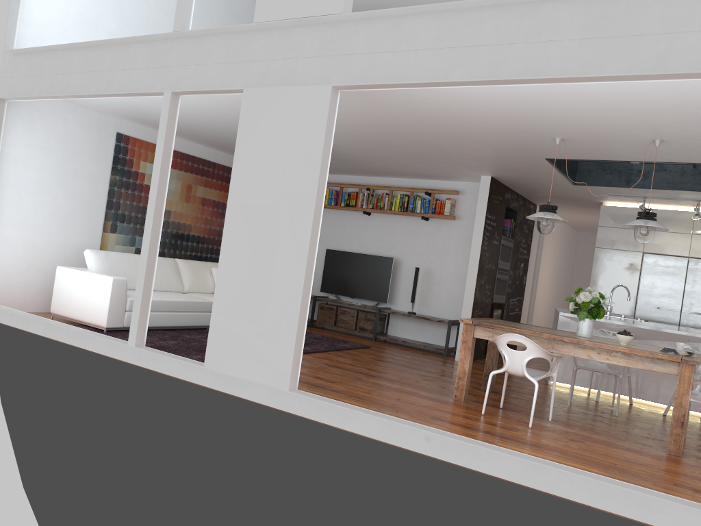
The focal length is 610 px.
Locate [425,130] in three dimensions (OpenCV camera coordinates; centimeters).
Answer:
(75, -132, 606)

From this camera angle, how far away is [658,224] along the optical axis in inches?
199

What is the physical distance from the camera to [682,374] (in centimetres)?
458

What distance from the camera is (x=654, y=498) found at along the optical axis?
9.69ft

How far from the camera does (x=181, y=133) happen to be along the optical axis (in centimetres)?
820

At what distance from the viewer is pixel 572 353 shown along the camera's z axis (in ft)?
16.4

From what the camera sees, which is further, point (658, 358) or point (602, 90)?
point (658, 358)

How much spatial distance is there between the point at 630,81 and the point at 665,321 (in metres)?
6.02

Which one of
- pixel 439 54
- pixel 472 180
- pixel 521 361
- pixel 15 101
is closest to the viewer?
pixel 439 54

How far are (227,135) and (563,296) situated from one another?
8279 millimetres

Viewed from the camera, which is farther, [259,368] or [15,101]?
[15,101]

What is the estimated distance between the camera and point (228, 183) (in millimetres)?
9559

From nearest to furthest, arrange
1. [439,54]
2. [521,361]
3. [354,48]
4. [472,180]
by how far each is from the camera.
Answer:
1. [439,54]
2. [354,48]
3. [521,361]
4. [472,180]

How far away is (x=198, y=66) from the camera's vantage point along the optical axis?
4924 mm

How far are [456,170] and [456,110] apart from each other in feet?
9.59

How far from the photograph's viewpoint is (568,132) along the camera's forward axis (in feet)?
17.6

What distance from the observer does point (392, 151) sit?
734 centimetres

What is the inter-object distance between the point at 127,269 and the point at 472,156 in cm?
423

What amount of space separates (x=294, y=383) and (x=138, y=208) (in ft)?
16.2

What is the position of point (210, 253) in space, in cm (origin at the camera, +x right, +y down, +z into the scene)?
(-217, -15, 939)

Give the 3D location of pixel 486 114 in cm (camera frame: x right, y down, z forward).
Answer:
(116, -127, 516)

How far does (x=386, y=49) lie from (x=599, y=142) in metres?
2.56

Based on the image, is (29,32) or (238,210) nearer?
(238,210)
